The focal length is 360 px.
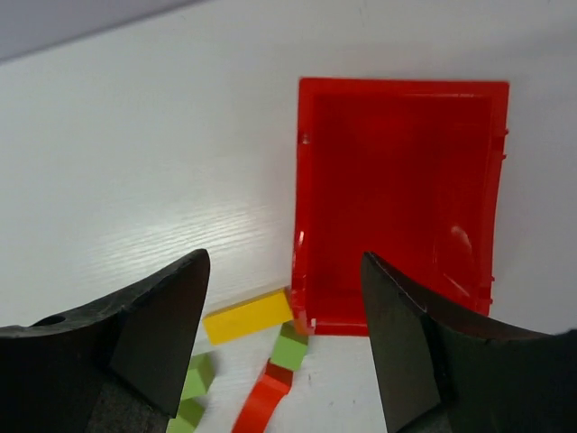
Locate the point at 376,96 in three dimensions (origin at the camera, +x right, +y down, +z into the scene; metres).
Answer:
(0.046, -0.067, 0.202)

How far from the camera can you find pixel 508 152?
10.75 inches

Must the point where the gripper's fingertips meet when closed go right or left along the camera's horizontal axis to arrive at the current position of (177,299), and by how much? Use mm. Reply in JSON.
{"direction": "left", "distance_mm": 33}

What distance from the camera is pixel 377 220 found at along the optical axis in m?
0.285

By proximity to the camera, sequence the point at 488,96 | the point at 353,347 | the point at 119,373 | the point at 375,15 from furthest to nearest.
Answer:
the point at 353,347, the point at 375,15, the point at 488,96, the point at 119,373

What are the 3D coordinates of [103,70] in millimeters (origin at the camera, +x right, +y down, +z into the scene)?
(-158, -117, 286)

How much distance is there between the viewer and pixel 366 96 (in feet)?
0.667

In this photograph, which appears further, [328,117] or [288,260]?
[288,260]

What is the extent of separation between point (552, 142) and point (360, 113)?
151 millimetres

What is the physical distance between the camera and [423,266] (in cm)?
28.6

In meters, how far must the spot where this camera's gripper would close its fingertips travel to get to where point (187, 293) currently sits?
0.042

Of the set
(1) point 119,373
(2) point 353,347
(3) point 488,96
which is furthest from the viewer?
(2) point 353,347

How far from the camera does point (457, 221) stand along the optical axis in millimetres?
254

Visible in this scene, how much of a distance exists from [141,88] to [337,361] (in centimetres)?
27.9

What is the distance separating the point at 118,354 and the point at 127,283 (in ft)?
0.835

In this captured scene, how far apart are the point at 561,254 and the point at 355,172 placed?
0.580 feet

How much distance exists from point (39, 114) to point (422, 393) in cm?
34.9

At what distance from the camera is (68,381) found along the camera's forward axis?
6.0cm

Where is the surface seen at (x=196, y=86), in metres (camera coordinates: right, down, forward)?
(-0.081, -0.102, 0.283)

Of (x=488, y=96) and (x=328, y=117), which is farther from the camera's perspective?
(x=328, y=117)

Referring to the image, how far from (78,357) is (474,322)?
0.260ft

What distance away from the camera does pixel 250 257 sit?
29.6 cm

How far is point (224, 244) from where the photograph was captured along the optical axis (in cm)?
29.6

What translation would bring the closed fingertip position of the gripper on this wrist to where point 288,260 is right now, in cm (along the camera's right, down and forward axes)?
(-0.1, 1.9, 14.5)

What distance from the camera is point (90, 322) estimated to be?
0.243ft

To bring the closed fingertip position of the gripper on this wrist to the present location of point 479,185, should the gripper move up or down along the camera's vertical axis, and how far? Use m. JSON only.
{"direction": "up", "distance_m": 0.037}

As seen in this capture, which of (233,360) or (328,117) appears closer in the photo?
(328,117)
